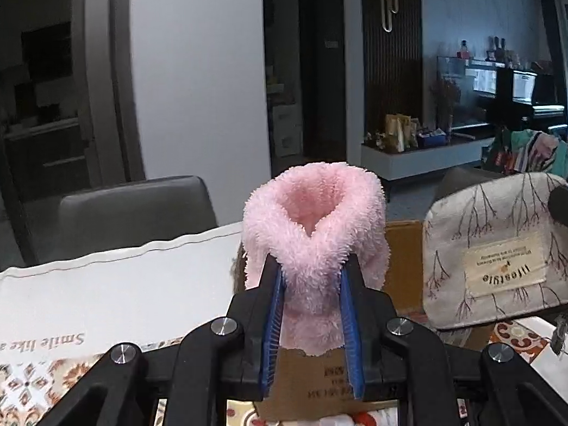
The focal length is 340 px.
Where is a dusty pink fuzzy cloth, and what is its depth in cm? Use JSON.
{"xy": [316, 237], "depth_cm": 12.4}
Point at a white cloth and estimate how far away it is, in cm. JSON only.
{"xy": [147, 294], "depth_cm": 47.0}
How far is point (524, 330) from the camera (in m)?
0.357
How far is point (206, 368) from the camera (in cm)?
6.1
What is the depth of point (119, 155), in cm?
132.3
